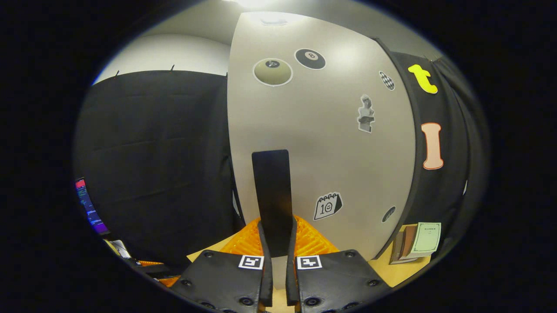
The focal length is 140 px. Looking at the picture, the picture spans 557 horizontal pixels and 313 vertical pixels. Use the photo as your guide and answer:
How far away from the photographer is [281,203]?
105 millimetres

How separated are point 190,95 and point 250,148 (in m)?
0.756

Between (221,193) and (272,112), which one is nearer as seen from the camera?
(272,112)

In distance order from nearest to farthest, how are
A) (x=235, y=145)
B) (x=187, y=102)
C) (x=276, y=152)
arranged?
(x=276, y=152), (x=235, y=145), (x=187, y=102)

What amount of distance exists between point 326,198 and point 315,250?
0.083m

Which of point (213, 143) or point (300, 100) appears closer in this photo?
point (300, 100)

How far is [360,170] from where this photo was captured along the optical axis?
153mm

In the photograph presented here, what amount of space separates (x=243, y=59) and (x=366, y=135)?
0.630 ft

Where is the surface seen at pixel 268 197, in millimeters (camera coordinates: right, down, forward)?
(-8, 33, 104)

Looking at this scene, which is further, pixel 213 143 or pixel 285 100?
pixel 213 143

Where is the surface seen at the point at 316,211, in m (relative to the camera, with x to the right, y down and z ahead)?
(0.043, 0.067, 0.146)

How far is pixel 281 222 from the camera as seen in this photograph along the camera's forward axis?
10.6cm

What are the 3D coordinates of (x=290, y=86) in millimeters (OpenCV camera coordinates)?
(13, -92, 133)

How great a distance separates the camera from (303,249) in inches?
2.92

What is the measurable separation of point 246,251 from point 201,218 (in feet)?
2.282

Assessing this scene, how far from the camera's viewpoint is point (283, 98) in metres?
0.133

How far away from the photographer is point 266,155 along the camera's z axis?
4.00 inches

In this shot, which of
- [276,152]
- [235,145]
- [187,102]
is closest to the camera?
[276,152]

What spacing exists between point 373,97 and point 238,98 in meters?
0.190

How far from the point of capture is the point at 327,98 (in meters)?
0.142

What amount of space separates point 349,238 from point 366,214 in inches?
1.87

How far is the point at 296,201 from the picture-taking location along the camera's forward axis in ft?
0.467

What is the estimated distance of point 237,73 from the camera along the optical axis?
0.126m
